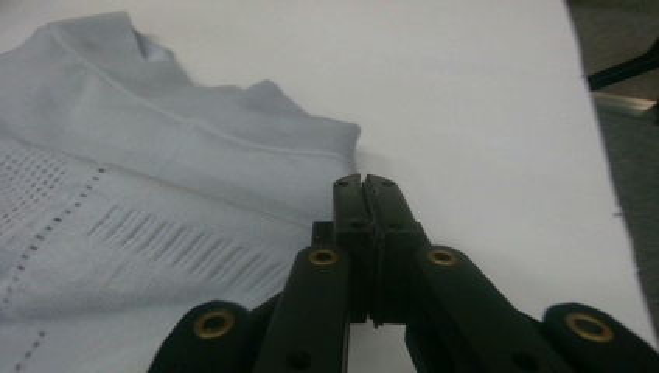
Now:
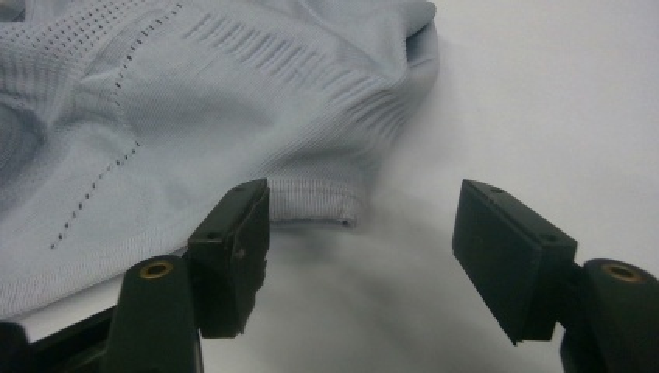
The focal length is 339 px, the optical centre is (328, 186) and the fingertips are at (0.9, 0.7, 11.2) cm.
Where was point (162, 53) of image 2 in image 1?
[61, 260]
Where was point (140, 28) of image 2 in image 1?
[35, 232]
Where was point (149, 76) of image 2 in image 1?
[48, 291]
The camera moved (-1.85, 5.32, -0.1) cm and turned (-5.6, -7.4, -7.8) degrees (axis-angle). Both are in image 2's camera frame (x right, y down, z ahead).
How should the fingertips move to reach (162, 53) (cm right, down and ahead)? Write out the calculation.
In image 1: (61, 260)
Lens distortion: small
With the camera's turn undone = (61, 260) rotated by (5.6, 7.4, 7.8) degrees = (123, 191)
Disparity in y = 191 - 53 = 138 px
Pixels from centre = 191 - 186 = 5 px
Depth = (focal length * move down - pixels from centre * move ahead) / disparity = (339 * 5.32 - 5 * (-0.1)) / 138 = (1803.48 - (-0.5)) / 138 = 1803.98 / 138 = 13.1 cm
Right of the camera = (x - centre x) * depth / focal length = (162 - 328) * 13.1 / 339 = -6.4 cm
Down from the camera = (y - centre y) * depth / focal length = (53 - 186) * 13.1 / 339 = -5.1 cm
Offset = (right, down, depth) - fingertips = (-6.4, -5.1, 13.1) - (0.9, 0.7, 11.2) = (-7.3, -5.8, 1.9) cm
Would closing now pinch that exact spot? no
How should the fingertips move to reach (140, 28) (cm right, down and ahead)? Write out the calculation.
In image 1: (35, 232)
Lens distortion: small
With the camera's turn undone = (35, 232) rotated by (5.6, 7.4, 7.8) degrees = (104, 163)
Disparity in y = 163 - 28 = 135 px
Pixels from centre = 163 - 186 = -23 px
Depth = (focal length * move down - pixels from centre * move ahead) / disparity = (339 * 5.32 - (-23) * (-0.1)) / 135 = (1803.48 - 2.3) / 135 = 1801.18 / 135 = 13.3 cm
Right of the camera = (x - centre x) * depth / focal length = (140 - 328) * 13.3 / 339 = -7.4 cm
Down from the camera = (y - centre y) * depth / focal length = (28 - 186) * 13.3 / 339 = -6.2 cm
Offset = (right, down, depth) - fingertips = (-7.4, -6.2, 13.3) - (0.9, 0.7, 11.2) = (-8.3, -6.9, 2.1) cm
Would closing now pinch that exact spot? no
